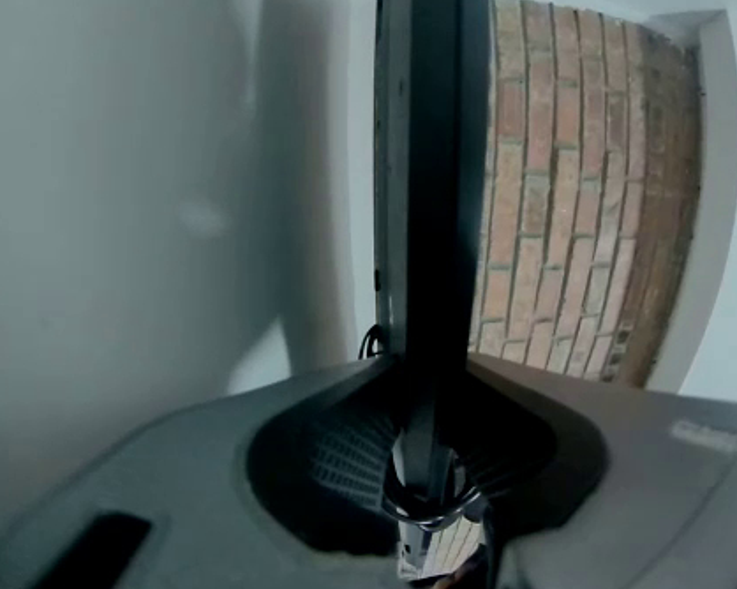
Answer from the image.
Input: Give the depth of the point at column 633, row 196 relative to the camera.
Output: 15.3 inches
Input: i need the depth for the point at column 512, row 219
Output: 18.6 inches
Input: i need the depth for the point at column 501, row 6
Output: 11.1 inches
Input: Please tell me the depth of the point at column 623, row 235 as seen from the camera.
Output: 17.0 inches
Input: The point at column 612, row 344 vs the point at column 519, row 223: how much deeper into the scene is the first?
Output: 3.0 inches
